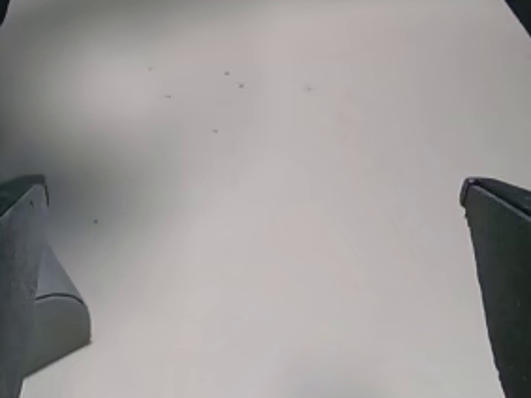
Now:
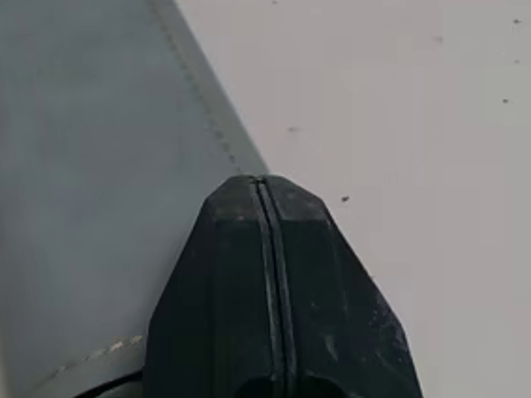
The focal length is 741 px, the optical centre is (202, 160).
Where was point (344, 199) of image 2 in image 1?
[94, 222]
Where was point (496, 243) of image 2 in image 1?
[204, 225]
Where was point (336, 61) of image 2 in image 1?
[93, 124]
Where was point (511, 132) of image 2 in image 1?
[217, 149]
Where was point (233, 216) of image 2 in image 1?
out of view
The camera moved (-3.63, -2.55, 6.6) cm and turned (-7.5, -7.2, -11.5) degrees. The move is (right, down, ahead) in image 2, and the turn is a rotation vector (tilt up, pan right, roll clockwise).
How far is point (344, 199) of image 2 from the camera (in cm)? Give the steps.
Match in image 1: (94, 222)
Lens distortion: small
Without the rotation = (94, 222) rotated by (7.5, 7.2, 11.5) degrees = (187, 112)
Disparity in x = 187 − 344 = -157 px
Pixels from centre = 187 − 202 = -15 px
Depth = (focal length × move right − pixels from centre × move ahead) / disparity = (741 × (-3.63) − (-15) × 6.6) / (-157) = (-2689.83 − (-99)) / (-157) = -2590.83 / (-157) = 16.5 cm
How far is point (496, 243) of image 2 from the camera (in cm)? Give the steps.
Match in image 1: (204, 225)
Lens distortion: small
Without the rotation = (204, 225) rotated by (7.5, 7.2, 11.5) degrees = (294, 137)
Disparity in x = 294 − 496 = -202 px
Pixels from centre = 294 − 202 = 92 px
Depth = (focal length × move right − pixels from centre × move ahead) / disparity = (741 × (-3.63) − 92 × 6.6) / (-202) = (-2689.83 − 607.2) / (-202) = -3297.03 / (-202) = 16.3 cm
